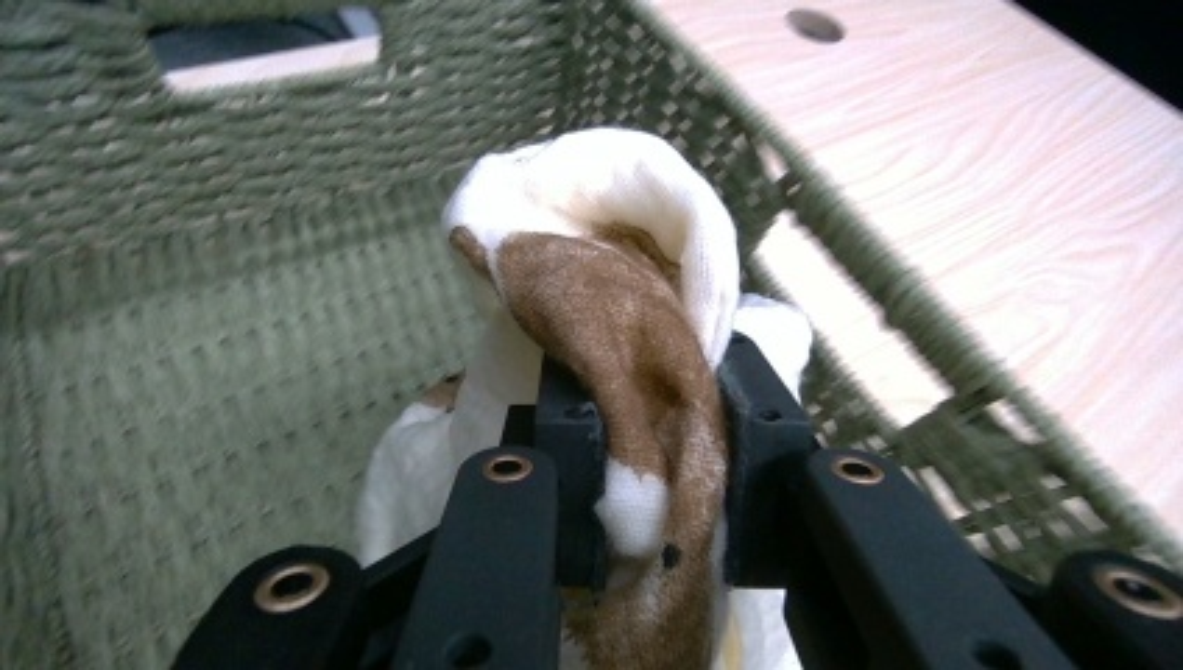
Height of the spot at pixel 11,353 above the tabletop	0.0 cm.
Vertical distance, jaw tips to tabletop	13.9 cm.
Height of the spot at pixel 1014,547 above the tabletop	8.0 cm.
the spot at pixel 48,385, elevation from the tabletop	0.0 cm.
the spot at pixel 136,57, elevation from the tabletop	8.3 cm.
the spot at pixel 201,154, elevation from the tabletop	3.9 cm.
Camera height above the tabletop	23.4 cm.
